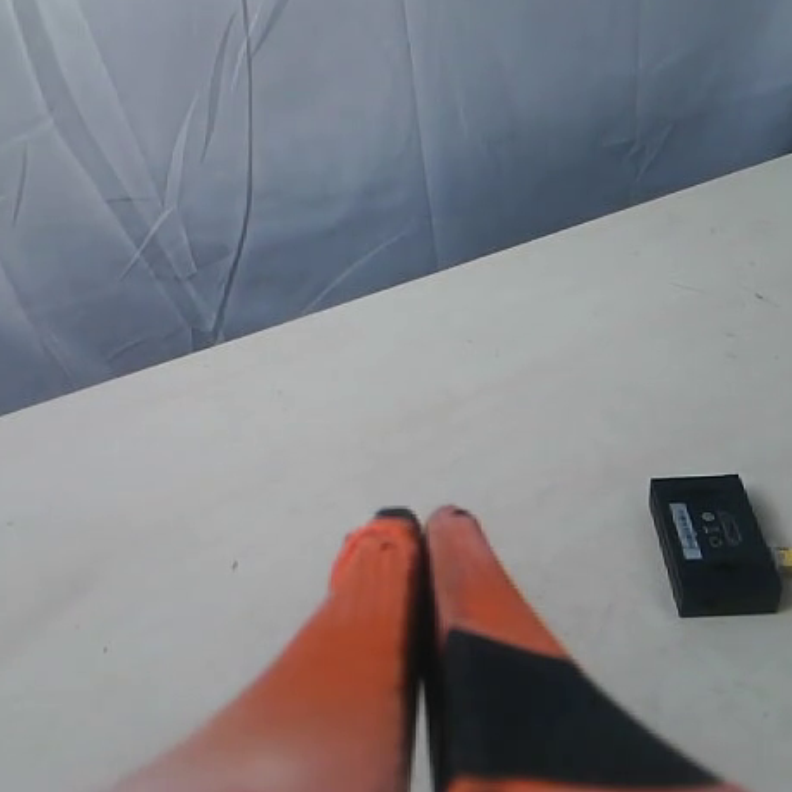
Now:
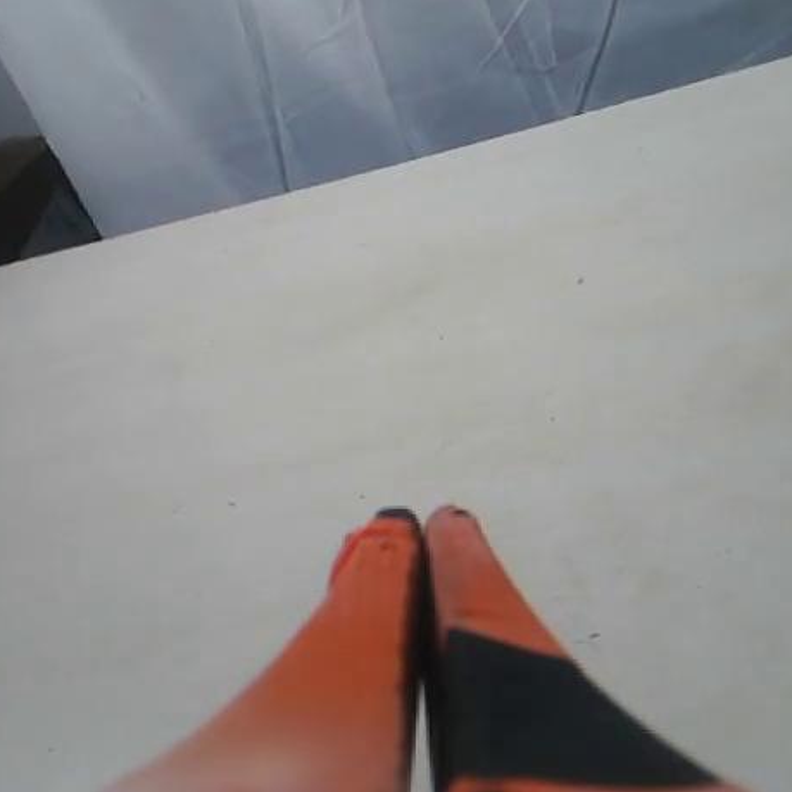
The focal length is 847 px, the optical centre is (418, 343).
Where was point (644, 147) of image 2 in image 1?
[282, 391]
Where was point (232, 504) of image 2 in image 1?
out of view
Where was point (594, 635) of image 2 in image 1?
out of view
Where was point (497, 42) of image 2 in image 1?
[135, 255]
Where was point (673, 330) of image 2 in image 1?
hidden
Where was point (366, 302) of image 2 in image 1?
[18, 607]
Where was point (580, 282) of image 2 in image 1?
[233, 566]
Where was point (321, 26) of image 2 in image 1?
out of view
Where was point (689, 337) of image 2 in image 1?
hidden
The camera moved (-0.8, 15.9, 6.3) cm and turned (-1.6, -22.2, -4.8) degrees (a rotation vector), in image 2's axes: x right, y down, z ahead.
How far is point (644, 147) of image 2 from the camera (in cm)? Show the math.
Same point in image 1: (282, 391)
Lens distortion: small
With the camera's turn undone = (282, 391) rotated by (1.6, 22.2, 4.8) degrees = (612, 370)
Shift in y = 370 - 147 = 223 px
Pixels from centre = 370 - 343 = 27 px
Depth = (focal length · move down - pixels from centre · move ahead) / shift = (847 · 15.9 - 27 · 6.3) / 223 = (13467.3 - 170.1) / 223 = 13297.2 / 223 = 59.6 cm
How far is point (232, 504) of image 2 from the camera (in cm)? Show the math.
Same point in image 1: out of view, so can't triangulate
Depth ≈ 40.4 cm
